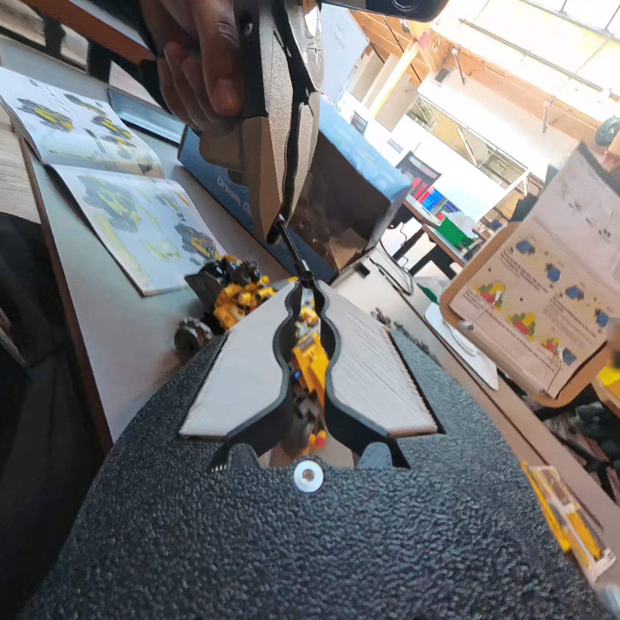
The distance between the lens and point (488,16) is 4.399 m.
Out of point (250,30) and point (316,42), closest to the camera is point (250,30).
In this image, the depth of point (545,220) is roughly 0.500 m.
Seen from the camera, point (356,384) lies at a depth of 0.076 m.
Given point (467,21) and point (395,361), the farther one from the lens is point (467,21).
